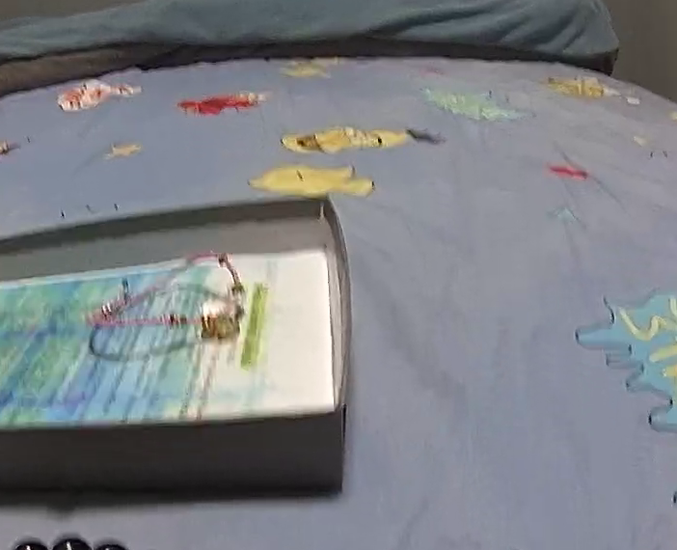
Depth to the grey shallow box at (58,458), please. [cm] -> Somewhere near 17.8 centimetres.
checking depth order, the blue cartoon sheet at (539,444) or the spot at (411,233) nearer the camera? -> It's the blue cartoon sheet at (539,444).
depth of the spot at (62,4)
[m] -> Maybe 2.037 metres.
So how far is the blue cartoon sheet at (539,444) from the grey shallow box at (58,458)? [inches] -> 7.0 inches or so.
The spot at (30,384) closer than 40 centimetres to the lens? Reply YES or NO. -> YES
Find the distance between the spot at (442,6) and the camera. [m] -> Approximately 1.120 metres.
